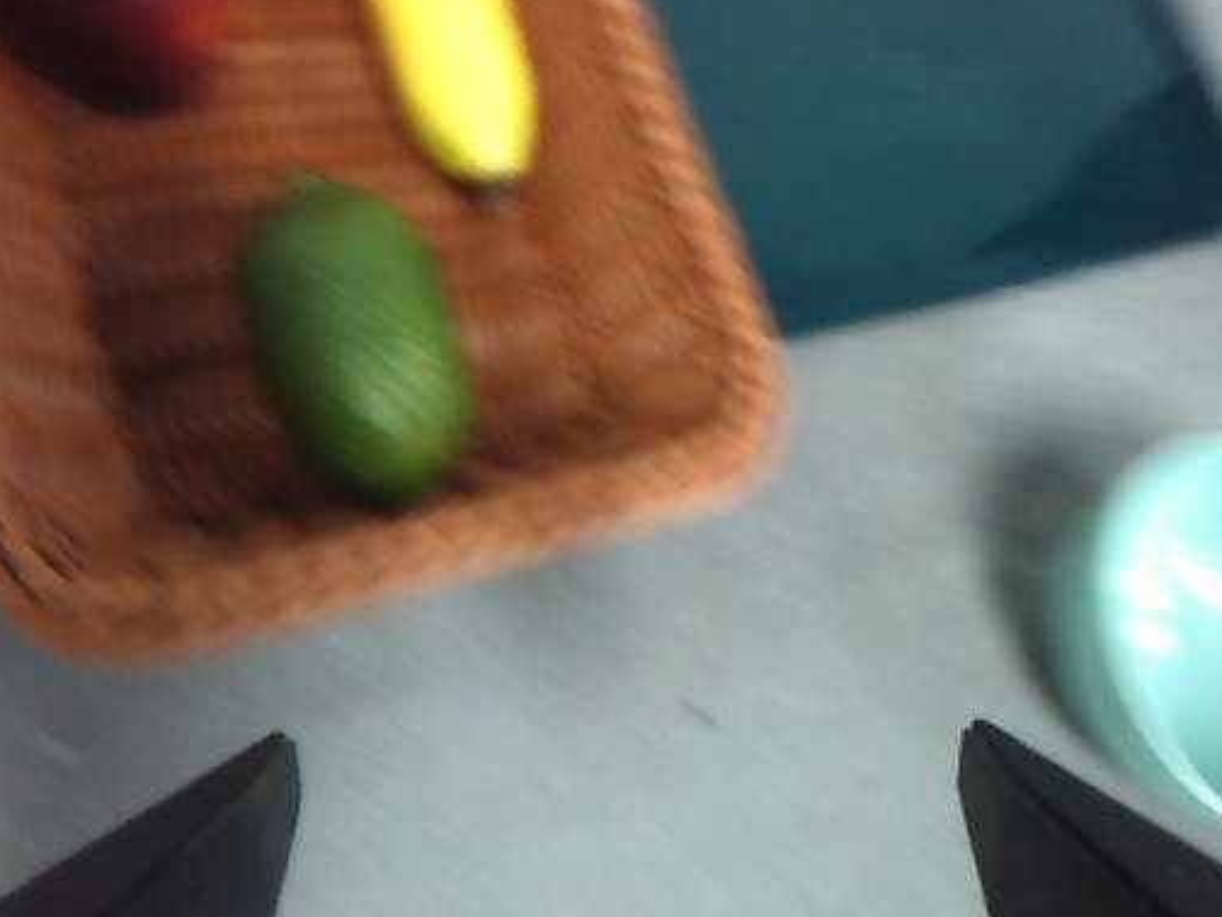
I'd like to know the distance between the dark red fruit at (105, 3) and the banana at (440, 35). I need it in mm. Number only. 85
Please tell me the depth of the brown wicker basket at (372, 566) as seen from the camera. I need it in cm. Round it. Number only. 25
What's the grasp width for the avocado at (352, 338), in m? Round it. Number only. 0.05
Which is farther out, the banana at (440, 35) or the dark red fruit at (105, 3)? banana
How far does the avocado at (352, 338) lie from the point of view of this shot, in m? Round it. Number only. 0.26
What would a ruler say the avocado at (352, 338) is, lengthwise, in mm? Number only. 85
